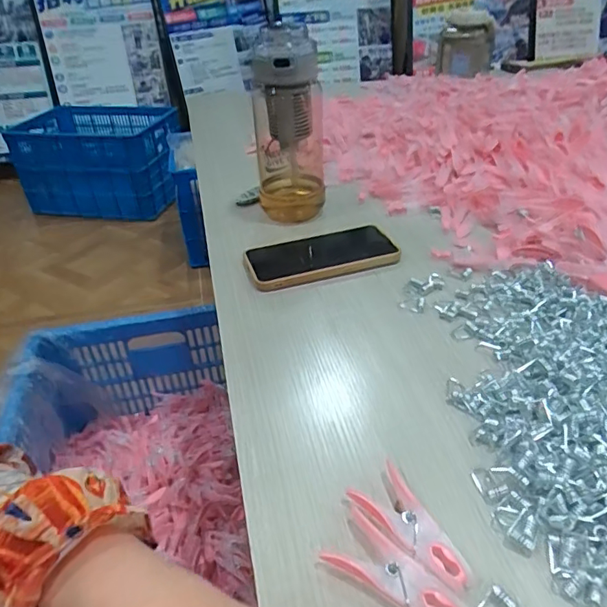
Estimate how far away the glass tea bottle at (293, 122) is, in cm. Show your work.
Opposite edges: (285, 22), (290, 223)
True span across the view ≈ 23.0 cm
Span in the image = sqrt((290 - 285)^2 + (223 - 22)^2) = 201 px
Focal length ≈ 510 px
Depth = focal length * true span / span in the image = 510 * 23.0 / 201 = 58.4 cm
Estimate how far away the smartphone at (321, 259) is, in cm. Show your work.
Opposite edges: (248, 274), (395, 244)
True span across the view ≈ 16.1 cm
Span in the image = sqrt((395 - 248)^2 + (274 - 244)^2) = 150 px
Depth = focal length * true span / span in the image = 510 * 16.1 / 150 = 54.7 cm
